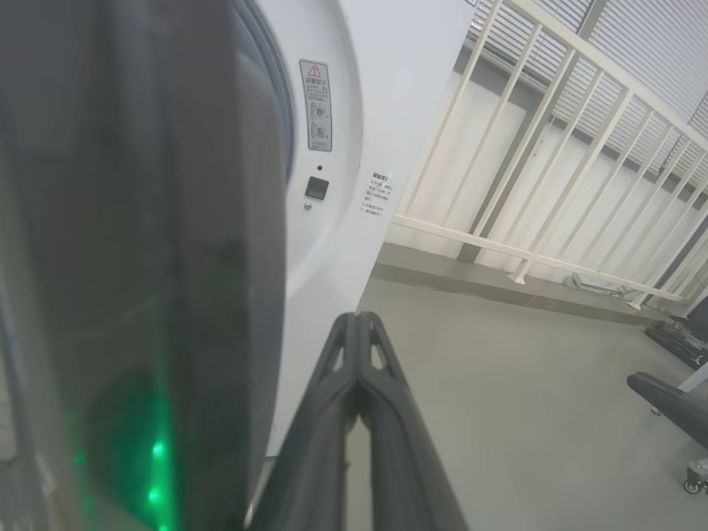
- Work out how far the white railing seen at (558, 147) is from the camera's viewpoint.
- Judging by eye, the white railing seen at (558, 147) is 1.39 m from the camera.
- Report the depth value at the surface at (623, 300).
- The distance between the camera and the surface at (623, 300) comes out to 1.87 m.
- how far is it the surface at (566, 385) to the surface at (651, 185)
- Measured point to point, the surface at (566, 385) and the surface at (651, 185) are 1.07 m apart.
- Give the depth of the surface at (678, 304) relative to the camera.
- The z-distance from the camera to the surface at (678, 304) is 1.94 m.
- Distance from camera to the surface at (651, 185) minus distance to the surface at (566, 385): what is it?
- How much farther the surface at (651, 185) is than the surface at (566, 385) from the camera: 0.41 m.
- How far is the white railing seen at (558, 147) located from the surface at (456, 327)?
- Measured point to point, the white railing seen at (558, 147) and the surface at (456, 327) are 0.82 m apart.
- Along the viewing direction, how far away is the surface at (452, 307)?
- The distance between the camera and the surface at (452, 307) comes out to 1.44 m.
